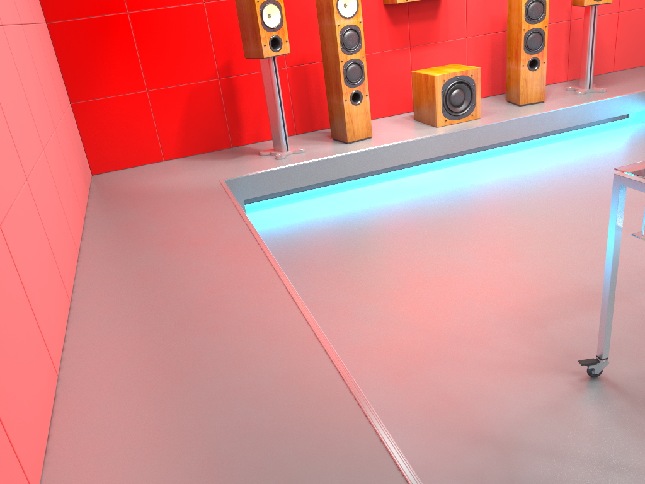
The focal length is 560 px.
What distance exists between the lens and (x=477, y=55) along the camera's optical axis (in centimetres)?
453

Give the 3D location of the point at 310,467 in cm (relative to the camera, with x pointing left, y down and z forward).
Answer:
(3, 51, 126)

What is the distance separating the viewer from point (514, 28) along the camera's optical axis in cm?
410

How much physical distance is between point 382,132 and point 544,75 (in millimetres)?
1310

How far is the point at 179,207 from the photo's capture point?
304cm

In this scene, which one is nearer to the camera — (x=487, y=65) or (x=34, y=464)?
(x=34, y=464)

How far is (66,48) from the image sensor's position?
3580 mm

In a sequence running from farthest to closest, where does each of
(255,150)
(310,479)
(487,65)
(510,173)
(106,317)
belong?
(487,65) > (255,150) > (510,173) > (106,317) > (310,479)

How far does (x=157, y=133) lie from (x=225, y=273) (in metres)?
2.09

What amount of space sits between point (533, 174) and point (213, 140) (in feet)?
7.31

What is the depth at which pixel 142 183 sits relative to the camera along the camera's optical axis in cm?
357

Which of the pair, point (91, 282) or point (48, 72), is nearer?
point (91, 282)

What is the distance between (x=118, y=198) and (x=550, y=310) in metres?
2.47

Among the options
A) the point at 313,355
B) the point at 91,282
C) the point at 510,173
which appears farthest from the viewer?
the point at 510,173

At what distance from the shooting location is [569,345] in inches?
76.5

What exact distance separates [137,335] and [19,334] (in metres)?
0.47

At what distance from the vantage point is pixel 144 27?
368cm

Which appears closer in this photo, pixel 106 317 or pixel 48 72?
pixel 106 317

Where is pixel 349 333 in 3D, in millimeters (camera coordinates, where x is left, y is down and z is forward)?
(-104, 355, 2180)

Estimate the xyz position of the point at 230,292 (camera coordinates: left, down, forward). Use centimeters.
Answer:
(34, 19, 207)

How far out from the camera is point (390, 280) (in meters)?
2.52

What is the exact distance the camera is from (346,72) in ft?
12.0

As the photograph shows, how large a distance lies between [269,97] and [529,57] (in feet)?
6.42
